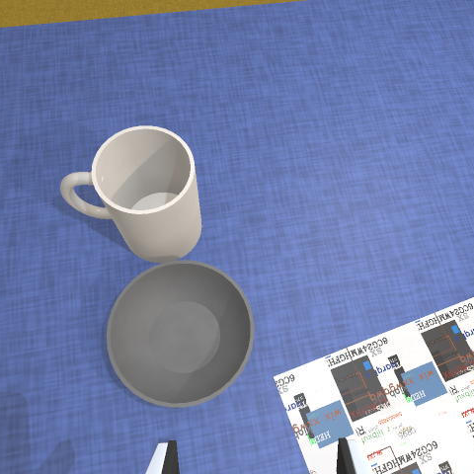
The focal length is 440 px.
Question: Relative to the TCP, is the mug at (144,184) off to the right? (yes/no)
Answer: No.

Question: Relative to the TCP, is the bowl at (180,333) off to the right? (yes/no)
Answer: No.

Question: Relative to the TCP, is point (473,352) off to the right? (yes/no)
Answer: Yes.

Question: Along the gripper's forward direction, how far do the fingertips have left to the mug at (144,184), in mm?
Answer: 318 millimetres.

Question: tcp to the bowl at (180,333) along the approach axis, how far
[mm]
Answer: 245 millimetres.

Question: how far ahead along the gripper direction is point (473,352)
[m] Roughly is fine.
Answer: 0.25 metres.

